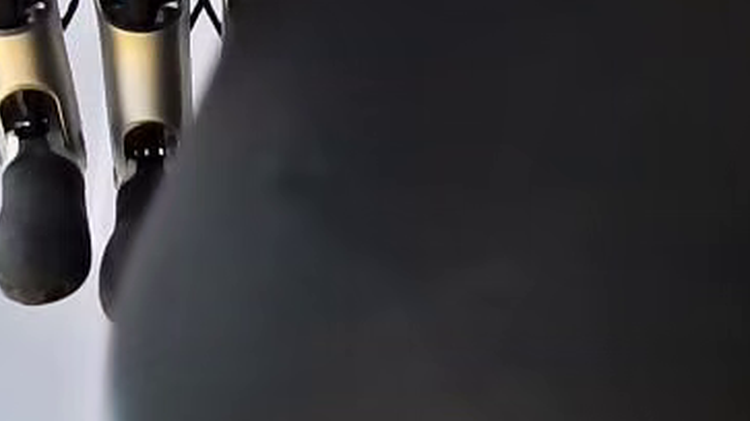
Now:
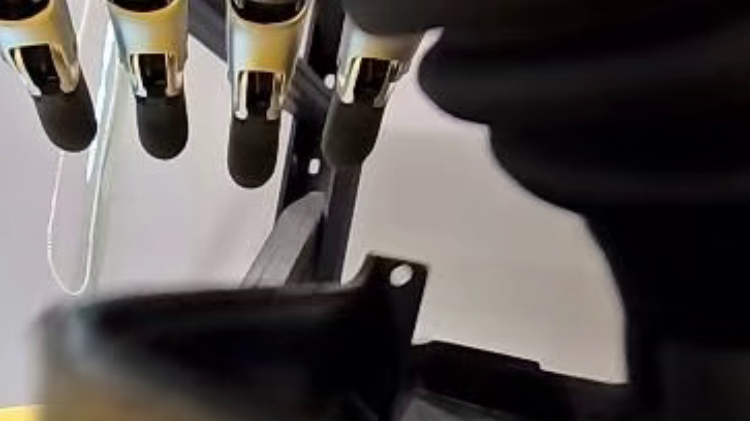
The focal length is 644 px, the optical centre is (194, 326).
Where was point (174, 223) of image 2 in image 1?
hidden
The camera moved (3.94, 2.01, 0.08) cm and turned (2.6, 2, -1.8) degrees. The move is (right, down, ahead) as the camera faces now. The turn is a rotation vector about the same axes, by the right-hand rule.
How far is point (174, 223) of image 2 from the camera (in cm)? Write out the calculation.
In image 1: hidden, so can't triangulate
Depth by eye ≈ 91.1 cm
